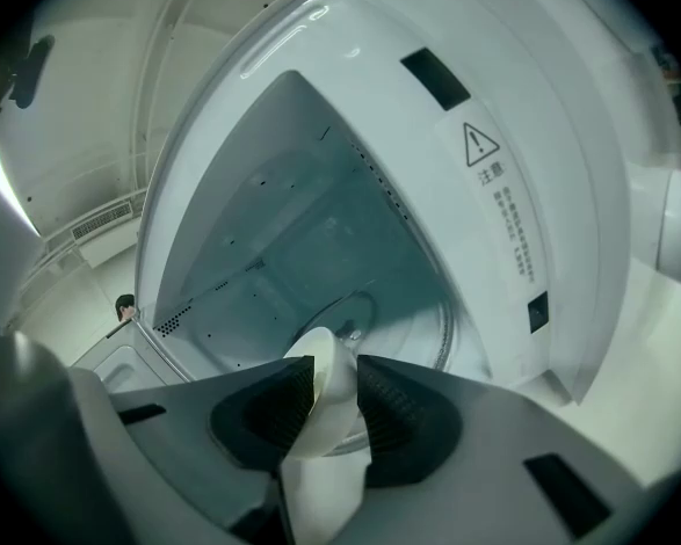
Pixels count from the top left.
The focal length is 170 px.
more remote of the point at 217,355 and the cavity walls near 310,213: The cavity walls near 310,213
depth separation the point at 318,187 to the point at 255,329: 2 inches
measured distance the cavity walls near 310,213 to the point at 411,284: 8 inches
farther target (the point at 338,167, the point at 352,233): The point at 352,233
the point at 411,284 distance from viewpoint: 9 inches
